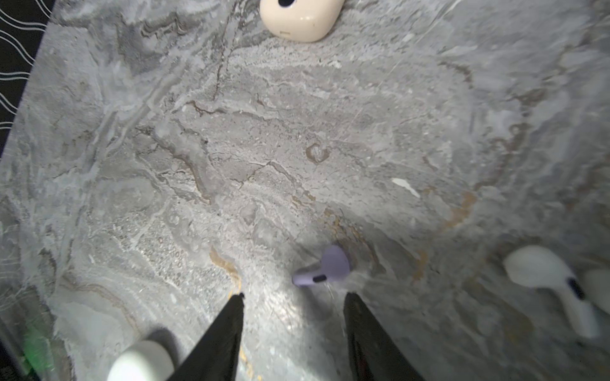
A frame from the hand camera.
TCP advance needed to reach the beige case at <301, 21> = 91 millimetres.
